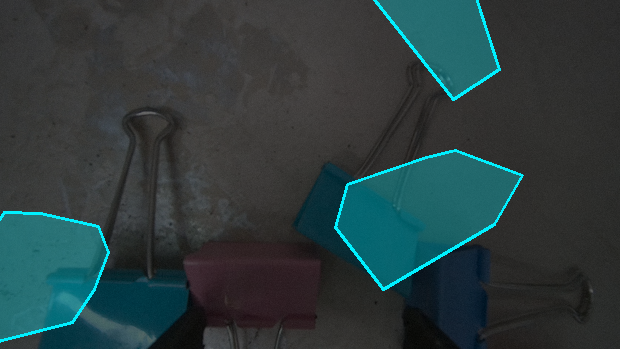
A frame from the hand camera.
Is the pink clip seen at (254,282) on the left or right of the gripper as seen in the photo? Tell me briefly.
left
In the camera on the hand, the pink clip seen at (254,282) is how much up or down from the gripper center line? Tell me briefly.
That's 1.2 centimeters up, gripper frame.
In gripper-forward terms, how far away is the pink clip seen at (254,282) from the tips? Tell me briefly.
Close to 0.8 centimeters.
